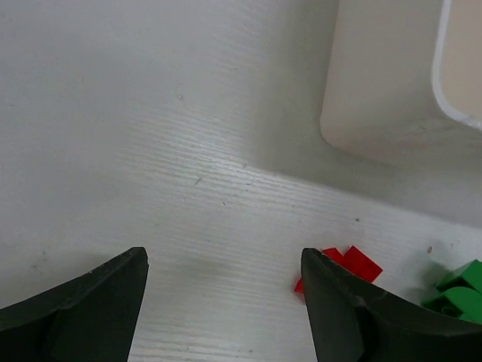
In the left-right direction, the green lego at (475, 275) is displaced from the claw by 0.161 m to the right.
The along-axis distance from the fingertips to the green lego at (475, 275) works out to 0.034 m.
